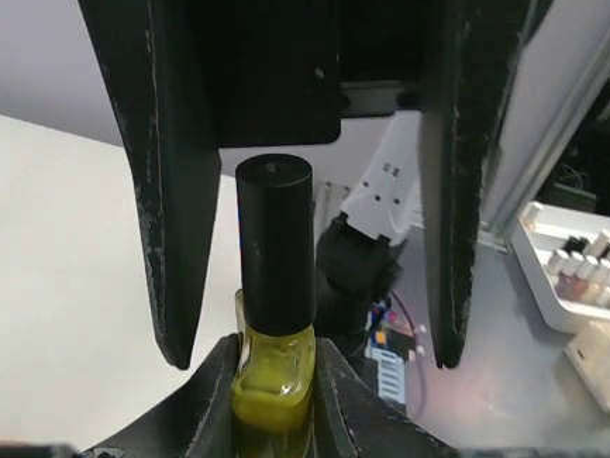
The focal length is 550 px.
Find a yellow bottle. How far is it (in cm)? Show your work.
Location: (272, 384)
Edges: (238, 314), (313, 315)
Size in the image = sqrt((313 - 238)^2 + (315 - 314)^2) = 75 px
Physical size: about 1.6 cm
Depth = focal length * physical size / size in the image = 550 * 1.6 / 75 = 11.7 cm
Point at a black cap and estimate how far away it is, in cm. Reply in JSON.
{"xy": [272, 182], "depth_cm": 10.1}
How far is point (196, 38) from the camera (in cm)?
13.9
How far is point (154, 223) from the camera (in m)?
0.116
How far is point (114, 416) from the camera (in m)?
0.500
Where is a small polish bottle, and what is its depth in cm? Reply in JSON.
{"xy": [567, 276], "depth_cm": 76.3}
